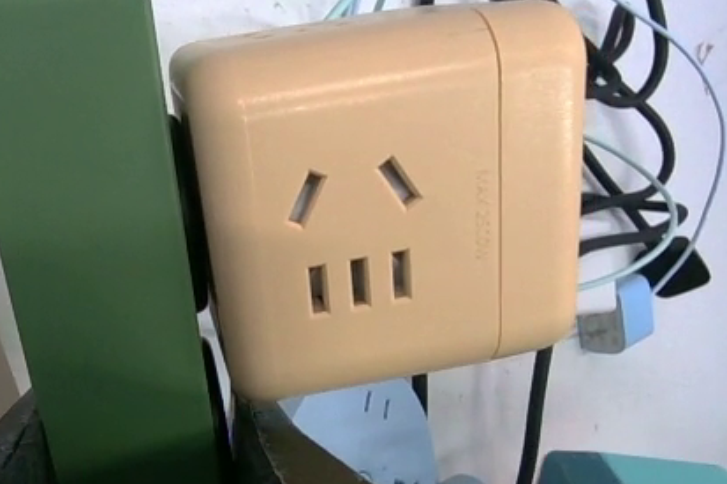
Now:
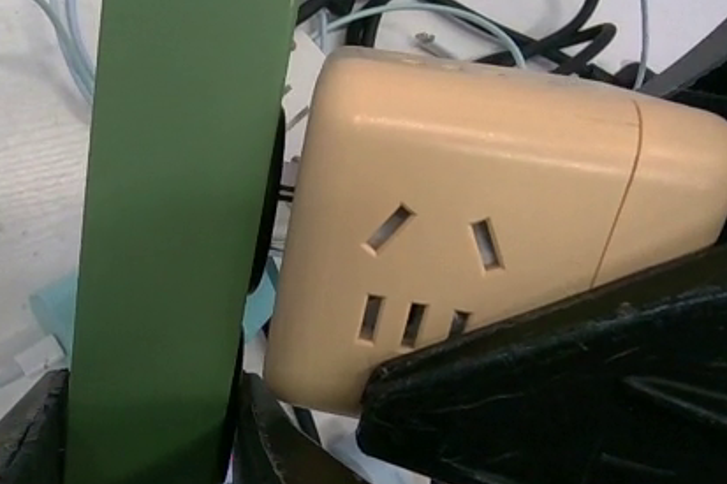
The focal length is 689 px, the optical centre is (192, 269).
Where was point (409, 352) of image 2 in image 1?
moved
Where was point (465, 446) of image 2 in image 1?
moved
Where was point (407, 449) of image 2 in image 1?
moved
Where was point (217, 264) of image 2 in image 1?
moved
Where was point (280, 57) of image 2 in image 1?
moved
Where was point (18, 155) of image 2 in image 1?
hidden
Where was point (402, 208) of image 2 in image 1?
moved
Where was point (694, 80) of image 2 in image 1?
moved
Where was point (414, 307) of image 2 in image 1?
moved
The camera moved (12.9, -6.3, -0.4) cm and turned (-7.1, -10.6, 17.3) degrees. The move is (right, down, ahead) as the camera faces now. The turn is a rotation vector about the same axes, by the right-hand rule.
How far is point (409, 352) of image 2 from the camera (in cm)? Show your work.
Same point in image 1: it moved, so can't triangulate
Depth by eye ≈ 10.3 cm
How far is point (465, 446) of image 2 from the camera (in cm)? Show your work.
Same point in image 1: it moved, so can't triangulate
Depth by eye ≈ 9.8 cm
